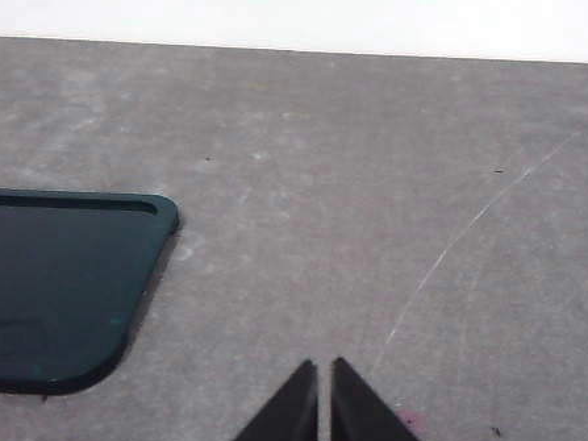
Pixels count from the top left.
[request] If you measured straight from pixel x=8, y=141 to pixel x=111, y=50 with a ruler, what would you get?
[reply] 23.5 cm
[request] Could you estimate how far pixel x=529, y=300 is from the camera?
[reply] 32.1 cm
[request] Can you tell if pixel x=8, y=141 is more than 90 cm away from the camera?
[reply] no
